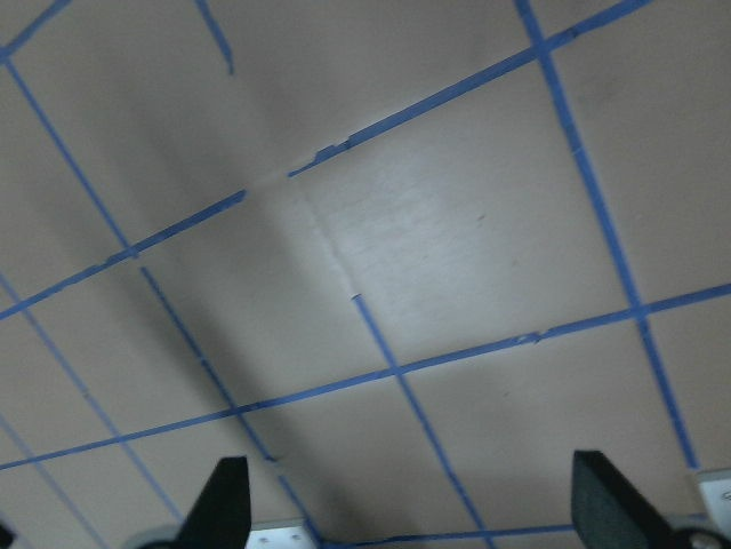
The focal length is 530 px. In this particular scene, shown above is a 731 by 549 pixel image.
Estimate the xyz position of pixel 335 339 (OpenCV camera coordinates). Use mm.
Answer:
(-36, 71, 585)

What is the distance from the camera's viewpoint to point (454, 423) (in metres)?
0.586

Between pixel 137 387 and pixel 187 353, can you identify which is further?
pixel 137 387

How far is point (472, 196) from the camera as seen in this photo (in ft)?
1.538

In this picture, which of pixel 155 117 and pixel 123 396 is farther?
pixel 123 396

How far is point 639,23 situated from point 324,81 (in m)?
0.247

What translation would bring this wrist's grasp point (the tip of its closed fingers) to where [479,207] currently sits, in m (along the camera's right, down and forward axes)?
(0.087, -0.117, 0.312)

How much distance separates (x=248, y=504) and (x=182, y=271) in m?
0.502

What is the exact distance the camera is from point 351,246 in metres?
0.528

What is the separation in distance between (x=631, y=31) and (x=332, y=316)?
370 millimetres

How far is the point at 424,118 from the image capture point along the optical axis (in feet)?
1.485

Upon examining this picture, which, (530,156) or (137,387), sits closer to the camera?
(530,156)

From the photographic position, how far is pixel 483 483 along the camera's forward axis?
2.003ft

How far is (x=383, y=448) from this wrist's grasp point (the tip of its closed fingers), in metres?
0.499

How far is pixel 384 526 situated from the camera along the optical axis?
27.43 inches

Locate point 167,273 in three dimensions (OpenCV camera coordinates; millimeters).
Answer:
(-234, -1, 620)

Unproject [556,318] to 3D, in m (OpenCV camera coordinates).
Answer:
(0.176, 0.041, 0.494)

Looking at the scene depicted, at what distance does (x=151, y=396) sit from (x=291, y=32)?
0.517 metres

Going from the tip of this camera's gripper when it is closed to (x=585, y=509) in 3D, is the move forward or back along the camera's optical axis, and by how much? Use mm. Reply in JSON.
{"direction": "back", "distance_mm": 23}

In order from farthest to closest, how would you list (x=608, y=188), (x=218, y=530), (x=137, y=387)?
(x=137, y=387) > (x=608, y=188) > (x=218, y=530)

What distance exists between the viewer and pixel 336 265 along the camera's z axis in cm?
54.3

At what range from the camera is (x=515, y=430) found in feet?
1.852

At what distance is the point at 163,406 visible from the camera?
728 mm

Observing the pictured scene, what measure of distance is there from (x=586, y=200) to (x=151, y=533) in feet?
2.821

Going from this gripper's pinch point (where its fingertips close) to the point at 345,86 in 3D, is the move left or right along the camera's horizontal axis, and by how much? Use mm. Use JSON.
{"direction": "left", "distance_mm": 31}

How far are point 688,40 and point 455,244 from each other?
0.765 ft

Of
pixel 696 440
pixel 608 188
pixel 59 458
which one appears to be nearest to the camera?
pixel 608 188
